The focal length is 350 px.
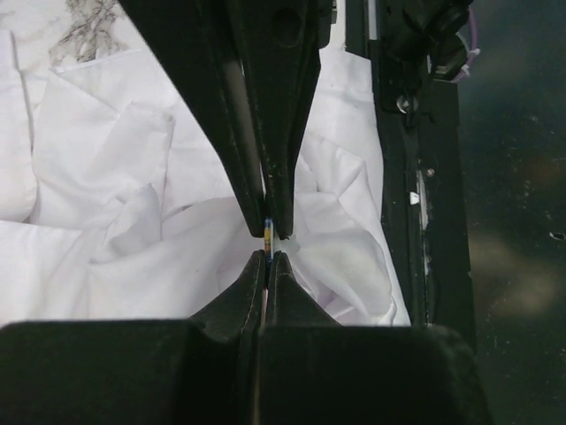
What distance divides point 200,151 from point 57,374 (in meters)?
0.37

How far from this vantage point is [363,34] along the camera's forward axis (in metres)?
0.49

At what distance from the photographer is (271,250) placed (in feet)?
0.45

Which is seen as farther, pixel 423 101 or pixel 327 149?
pixel 423 101

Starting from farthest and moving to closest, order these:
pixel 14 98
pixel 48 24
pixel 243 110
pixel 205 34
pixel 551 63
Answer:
pixel 551 63
pixel 48 24
pixel 14 98
pixel 243 110
pixel 205 34

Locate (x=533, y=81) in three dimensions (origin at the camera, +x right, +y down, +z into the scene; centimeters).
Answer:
(36.9, -20.1, 50.9)

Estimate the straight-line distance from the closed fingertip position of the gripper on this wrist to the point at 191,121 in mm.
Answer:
295

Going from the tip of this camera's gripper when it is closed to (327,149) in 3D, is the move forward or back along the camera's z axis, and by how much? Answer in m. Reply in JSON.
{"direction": "forward", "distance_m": 0.274}

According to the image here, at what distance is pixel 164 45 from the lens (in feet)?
0.29

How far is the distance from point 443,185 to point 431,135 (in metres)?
0.07

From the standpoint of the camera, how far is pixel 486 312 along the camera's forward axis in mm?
428

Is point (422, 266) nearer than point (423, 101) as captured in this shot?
Yes

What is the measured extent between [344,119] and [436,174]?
5.57 inches

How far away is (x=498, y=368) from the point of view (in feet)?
1.36

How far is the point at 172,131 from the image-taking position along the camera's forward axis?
0.38 meters

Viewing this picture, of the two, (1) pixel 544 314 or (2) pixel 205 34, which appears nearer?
(2) pixel 205 34

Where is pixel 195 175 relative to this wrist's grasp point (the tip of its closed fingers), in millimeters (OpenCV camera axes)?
(-92, -63, 227)

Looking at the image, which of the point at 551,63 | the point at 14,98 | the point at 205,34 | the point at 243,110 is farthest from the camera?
the point at 551,63

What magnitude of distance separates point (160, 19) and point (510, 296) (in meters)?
0.50

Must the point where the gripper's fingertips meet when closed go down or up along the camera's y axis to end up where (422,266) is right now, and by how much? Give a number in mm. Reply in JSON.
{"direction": "down", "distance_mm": 42}

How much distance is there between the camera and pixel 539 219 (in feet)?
1.52

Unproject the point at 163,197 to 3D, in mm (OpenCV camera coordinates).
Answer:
(-130, -20, 367)

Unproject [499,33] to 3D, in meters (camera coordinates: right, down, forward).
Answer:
(0.324, -0.277, 0.518)

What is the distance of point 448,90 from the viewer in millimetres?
484

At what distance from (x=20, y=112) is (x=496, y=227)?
59.8 cm

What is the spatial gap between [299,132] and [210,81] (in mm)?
33

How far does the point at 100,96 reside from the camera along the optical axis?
0.40 meters
